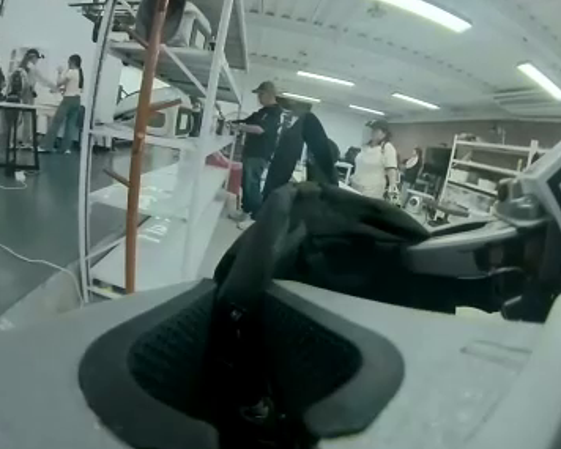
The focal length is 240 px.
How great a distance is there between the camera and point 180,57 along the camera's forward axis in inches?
33.12

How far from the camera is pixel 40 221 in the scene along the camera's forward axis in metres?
1.198

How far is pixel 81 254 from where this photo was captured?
1056 mm

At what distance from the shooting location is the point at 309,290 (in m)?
0.104

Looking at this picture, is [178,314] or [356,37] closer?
[178,314]

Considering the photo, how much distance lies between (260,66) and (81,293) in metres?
4.485

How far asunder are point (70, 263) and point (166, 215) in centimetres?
64.5

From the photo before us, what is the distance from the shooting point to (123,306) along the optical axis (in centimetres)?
7.5

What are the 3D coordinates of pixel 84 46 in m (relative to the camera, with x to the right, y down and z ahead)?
(-3.686, -3.241, 2.694)

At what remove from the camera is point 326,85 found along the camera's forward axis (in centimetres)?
427.5

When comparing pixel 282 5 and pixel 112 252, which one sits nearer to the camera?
pixel 112 252

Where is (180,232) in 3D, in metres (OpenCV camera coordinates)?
(-0.863, 0.093, 1.980)

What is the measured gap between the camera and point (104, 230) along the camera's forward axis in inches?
55.64

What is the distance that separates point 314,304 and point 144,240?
1.915m

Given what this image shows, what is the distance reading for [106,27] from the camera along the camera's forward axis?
63.8cm

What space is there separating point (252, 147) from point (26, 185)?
8.063 feet

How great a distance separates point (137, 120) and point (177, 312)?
621 millimetres

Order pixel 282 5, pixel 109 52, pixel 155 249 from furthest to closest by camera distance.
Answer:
pixel 282 5 > pixel 155 249 > pixel 109 52

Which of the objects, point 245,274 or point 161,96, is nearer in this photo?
point 245,274

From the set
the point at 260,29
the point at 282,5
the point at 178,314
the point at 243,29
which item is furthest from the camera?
the point at 260,29

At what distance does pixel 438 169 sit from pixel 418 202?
957mm

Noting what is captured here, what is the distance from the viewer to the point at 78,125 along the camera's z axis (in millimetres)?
2869

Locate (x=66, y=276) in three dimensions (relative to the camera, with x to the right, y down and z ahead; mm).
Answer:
(-1106, 348, 990)
